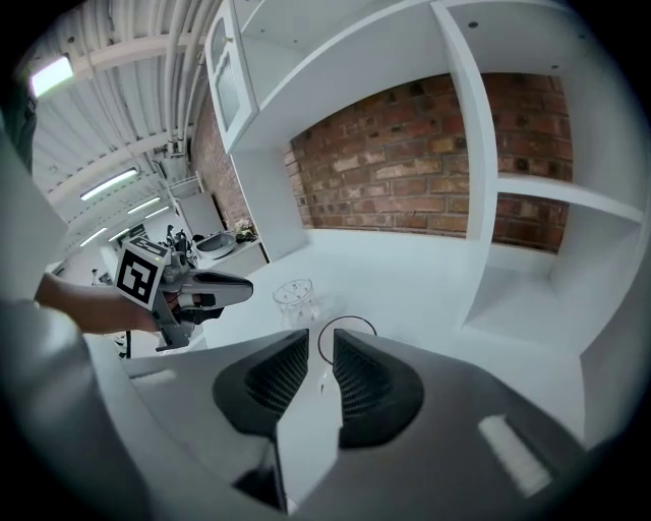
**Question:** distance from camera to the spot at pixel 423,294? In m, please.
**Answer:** 0.32 m

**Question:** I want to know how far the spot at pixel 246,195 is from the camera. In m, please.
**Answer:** 0.58 m

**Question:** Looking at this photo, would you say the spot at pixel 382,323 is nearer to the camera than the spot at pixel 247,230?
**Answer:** yep

